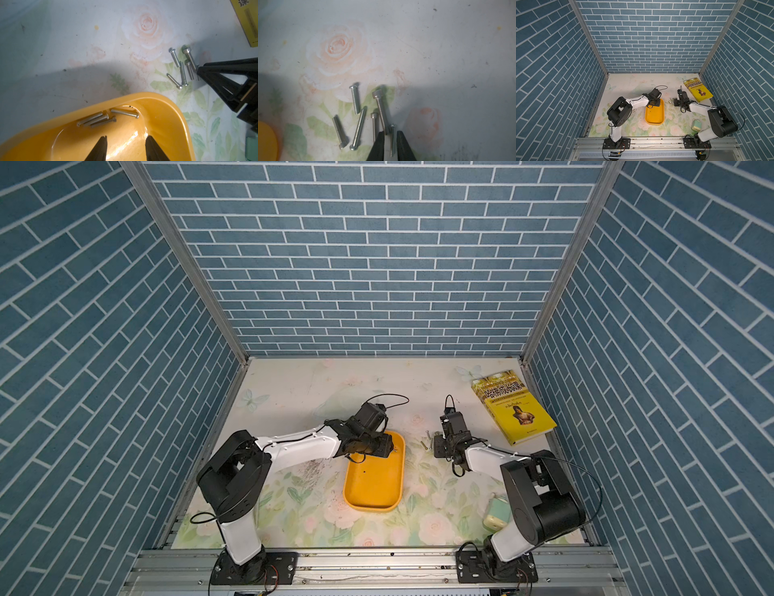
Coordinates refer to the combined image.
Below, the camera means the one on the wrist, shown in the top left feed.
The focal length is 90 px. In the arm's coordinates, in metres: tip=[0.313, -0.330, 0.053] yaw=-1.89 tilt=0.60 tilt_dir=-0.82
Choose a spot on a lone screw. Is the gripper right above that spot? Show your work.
Lone screw: pixel (125, 113)
Where the gripper would land: (118, 124)
Error right in the image: about 0.011 m
Error up in the image: about 0.014 m
Image right, in the arm's axes = (cos(yaw), sin(yaw)) = (cos(-1.89), sin(-1.89)) = (-0.314, -0.949)
Image up, in the arm's axes = (-sin(yaw), cos(yaw)) = (0.949, -0.314)
Move = error right * image right + error up * image up = 0.011 * (-0.314, -0.949) + 0.014 * (0.949, -0.314) = (0.010, -0.015) m
New position = tip + move = (0.313, -0.330) + (0.010, -0.015) = (0.323, -0.345) m
Length of the move = sqrt(0.010^2 + (-0.015)^2) = 0.018 m
Lined up (within 0.02 m)? 0.018 < 0.02, so yes
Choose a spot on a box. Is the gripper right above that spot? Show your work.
Box: pixel (167, 105)
Where the gripper would land: (118, 124)
Error right in the image: about 0.041 m
Error up in the image: about 0.030 m
Image right, in the arm's axes = (cos(yaw), sin(yaw)) = (cos(-1.89), sin(-1.89)) = (-0.314, -0.949)
Image up, in the arm's axes = (-sin(yaw), cos(yaw)) = (0.949, -0.314)
Move = error right * image right + error up * image up = 0.041 * (-0.314, -0.949) + 0.030 * (0.949, -0.314) = (0.016, -0.048) m
New position = tip + move = (0.313, -0.330) + (0.016, -0.048) = (0.329, -0.378) m
Length of the move = sqrt(0.016^2 + (-0.048)^2) = 0.051 m
Lined up (within 0.02 m)? 0.051 >= 0.02, so no
